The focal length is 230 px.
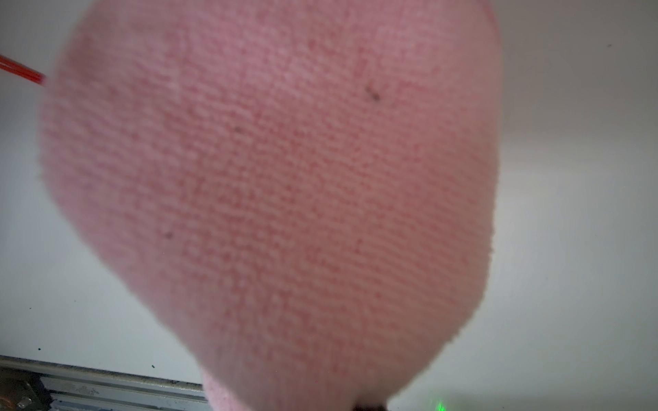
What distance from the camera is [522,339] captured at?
185 mm

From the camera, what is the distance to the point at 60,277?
0.225m

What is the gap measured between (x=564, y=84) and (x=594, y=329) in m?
0.174

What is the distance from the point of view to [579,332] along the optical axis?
0.177 m

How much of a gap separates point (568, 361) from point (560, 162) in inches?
6.25

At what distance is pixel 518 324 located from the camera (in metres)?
0.181

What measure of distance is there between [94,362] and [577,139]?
505 mm

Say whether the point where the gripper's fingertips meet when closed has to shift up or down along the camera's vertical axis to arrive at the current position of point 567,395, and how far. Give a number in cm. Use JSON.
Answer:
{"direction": "down", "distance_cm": 10.2}

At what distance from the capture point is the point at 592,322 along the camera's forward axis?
0.569 ft

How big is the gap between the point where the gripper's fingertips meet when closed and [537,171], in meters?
0.155

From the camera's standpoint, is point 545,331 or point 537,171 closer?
point 537,171

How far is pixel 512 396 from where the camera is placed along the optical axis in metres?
0.204

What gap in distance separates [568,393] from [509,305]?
0.343 ft

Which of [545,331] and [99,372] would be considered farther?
[99,372]

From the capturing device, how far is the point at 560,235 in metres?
0.155

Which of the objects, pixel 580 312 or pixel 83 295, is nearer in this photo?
pixel 580 312

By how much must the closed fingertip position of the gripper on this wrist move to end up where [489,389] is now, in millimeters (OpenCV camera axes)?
(142, 104, 110)

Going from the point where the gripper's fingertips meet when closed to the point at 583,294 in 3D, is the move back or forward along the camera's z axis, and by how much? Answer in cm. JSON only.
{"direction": "forward", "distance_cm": 7.2}

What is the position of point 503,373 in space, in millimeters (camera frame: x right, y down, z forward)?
(150, 137, 198)

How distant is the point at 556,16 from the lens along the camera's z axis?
0.393ft

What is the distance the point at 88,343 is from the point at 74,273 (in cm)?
10.5

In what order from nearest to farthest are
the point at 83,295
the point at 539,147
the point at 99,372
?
the point at 539,147 → the point at 83,295 → the point at 99,372

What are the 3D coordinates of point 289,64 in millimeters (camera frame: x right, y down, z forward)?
(-9, -29, 52)

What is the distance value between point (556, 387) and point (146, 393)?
0.437 m

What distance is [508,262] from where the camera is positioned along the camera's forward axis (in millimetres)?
166

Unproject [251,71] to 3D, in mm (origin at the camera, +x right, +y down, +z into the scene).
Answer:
(-17, -28, 52)

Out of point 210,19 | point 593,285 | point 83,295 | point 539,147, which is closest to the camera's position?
point 210,19
